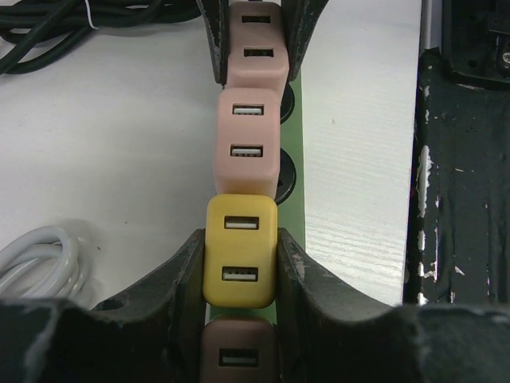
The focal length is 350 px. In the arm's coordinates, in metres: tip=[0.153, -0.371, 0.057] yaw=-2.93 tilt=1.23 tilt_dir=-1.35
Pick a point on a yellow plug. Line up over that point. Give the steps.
Yellow plug: at (241, 225)
Going straight down, the gripper lands at: (241, 235)
Offset right in the picture ≈ 0.001 m
Offset up in the picture ≈ -0.002 m
Picture right, in the arm's axes = (cos(yaw), sin(yaw)) = (cos(-2.93), sin(-2.93)) = (-0.978, -0.210)
Picture up, in the arm's axes = (-sin(yaw), cos(yaw)) = (0.210, -0.978)
Move = offset right * picture right + offset up * picture up = 0.001 * (-0.978, -0.210) + (-0.002) * (0.210, -0.978) = (-0.001, 0.002) m
New position = tip + move = (0.153, -0.371) + (-0.001, 0.002) = (0.152, -0.369) m
Length of the move = sqrt((-0.001)^2 + 0.002^2) = 0.002 m
Lined up before moving (within 0.02 m)? 0.002 < 0.02, so yes
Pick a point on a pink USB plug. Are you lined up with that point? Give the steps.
Pink USB plug: at (246, 167)
Going straight down, the gripper lands at: (241, 235)
Offset right in the picture ≈ 0.003 m
Offset up in the picture ≈ 0.019 m
Picture right, in the arm's axes = (cos(yaw), sin(yaw)) = (cos(-2.93), sin(-2.93)) = (-0.978, -0.210)
Picture up, in the arm's axes = (-sin(yaw), cos(yaw)) = (0.210, -0.978)
Move = offset right * picture right + offset up * picture up = 0.003 * (-0.978, -0.210) + 0.019 * (0.210, -0.978) = (0.001, -0.019) m
New position = tip + move = (0.153, -0.371) + (0.001, -0.019) = (0.154, -0.390) m
Length of the move = sqrt(0.001^2 + (-0.019)^2) = 0.019 m
Lined up (within 0.02 m)? 0.019 < 0.02, so yes
